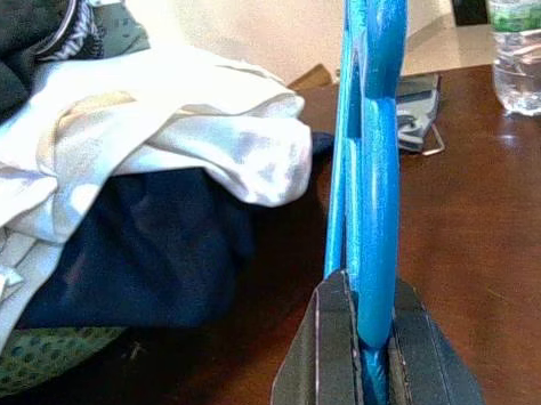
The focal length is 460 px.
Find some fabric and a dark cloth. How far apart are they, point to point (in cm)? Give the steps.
Fabric: pixel (147, 111), depth: about 23.3 cm
Dark cloth: pixel (155, 256), depth: about 24.5 cm
Offset across the image: about 7.4 cm
Depth offset = 24.5 - 23.3 = 1.2 cm
Total distance = sqrt(offset across the image^2 + depth offset^2) = sqrt(7.4^2 + 1.2^2) = 7.5 cm
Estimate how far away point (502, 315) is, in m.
0.249
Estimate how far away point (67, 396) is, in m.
0.297
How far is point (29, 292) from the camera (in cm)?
22.6
